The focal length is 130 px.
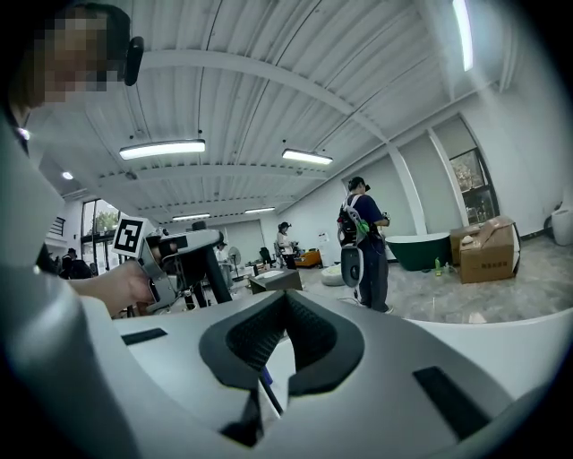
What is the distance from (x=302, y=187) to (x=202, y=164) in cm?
320.9

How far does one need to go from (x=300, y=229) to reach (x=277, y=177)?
7.787 ft

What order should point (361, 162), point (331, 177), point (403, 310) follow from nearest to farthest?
point (403, 310), point (361, 162), point (331, 177)

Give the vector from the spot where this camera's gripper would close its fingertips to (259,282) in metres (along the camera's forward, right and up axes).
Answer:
(1.446, -0.354, -0.637)

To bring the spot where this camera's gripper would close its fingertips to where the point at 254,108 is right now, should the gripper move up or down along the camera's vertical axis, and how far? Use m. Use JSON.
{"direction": "up", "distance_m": 1.584}

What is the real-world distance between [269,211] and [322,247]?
238.1 cm

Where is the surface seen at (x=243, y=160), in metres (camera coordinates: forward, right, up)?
(2.475, -0.913, 1.289)

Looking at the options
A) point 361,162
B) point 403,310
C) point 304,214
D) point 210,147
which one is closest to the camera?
point 403,310

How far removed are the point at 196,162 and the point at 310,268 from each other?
4.236 metres

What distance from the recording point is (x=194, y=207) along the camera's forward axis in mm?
3659

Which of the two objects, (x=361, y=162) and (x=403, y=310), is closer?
(x=403, y=310)

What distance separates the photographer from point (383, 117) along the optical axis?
1.829m

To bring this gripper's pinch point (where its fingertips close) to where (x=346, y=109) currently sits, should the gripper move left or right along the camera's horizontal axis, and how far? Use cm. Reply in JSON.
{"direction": "right", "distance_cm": 84.3}

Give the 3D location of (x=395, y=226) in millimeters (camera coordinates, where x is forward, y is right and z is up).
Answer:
(2699, 2476, -13)

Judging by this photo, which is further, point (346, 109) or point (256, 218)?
point (256, 218)

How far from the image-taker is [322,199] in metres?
4.271

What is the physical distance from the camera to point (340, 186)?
3719mm

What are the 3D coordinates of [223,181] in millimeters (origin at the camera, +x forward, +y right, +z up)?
(3009, -1585, 1069)

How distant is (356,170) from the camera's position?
3.273 metres

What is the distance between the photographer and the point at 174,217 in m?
3.352

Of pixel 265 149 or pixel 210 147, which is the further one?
pixel 265 149

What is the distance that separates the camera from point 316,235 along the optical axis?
4609 mm

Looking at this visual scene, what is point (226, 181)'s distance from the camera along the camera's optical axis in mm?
3066

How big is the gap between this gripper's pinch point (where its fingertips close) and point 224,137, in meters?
2.390

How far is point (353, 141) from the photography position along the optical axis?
2.501 m

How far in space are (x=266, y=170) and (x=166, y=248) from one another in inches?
115.98

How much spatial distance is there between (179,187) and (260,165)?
2.000 m
